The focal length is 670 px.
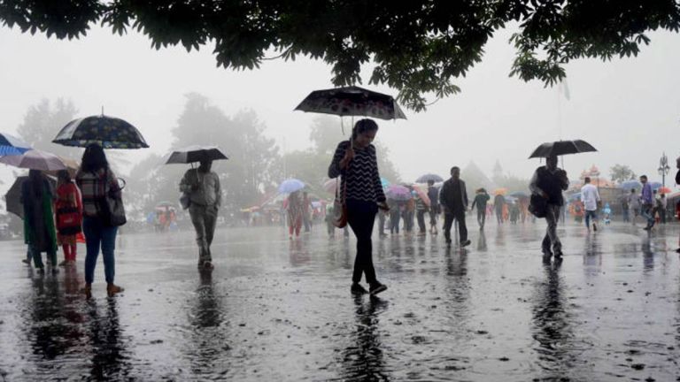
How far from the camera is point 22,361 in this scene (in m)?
4.43

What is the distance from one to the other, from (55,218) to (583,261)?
30.8ft

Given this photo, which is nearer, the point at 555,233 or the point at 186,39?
the point at 186,39

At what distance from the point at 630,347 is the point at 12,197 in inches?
470

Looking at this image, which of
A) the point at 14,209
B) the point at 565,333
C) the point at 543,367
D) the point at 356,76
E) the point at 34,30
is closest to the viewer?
the point at 543,367

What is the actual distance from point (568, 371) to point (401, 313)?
7.54 feet

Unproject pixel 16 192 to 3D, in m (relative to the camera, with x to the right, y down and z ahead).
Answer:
(-6.31, 0.03, 13.14)

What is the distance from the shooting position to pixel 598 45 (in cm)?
916

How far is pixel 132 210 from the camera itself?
77.6m

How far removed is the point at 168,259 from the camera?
14.4 metres

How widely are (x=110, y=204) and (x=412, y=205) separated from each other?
18.6 meters

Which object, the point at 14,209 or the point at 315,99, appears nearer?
the point at 315,99

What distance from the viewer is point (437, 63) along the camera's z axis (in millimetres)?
11602

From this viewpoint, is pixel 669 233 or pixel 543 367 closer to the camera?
pixel 543 367

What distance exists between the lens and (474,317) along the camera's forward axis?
569cm

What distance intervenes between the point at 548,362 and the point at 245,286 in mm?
5069

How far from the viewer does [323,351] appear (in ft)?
14.7

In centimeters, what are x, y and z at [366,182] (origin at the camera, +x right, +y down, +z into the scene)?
(29, -9, 736)

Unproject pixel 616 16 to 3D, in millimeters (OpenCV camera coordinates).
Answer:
(3249, -2054, 7910)

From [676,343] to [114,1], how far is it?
256 inches

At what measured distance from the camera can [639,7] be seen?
7.64 m

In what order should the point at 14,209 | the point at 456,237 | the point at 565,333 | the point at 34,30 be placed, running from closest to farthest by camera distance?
the point at 565,333, the point at 34,30, the point at 14,209, the point at 456,237

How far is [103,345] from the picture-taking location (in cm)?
489
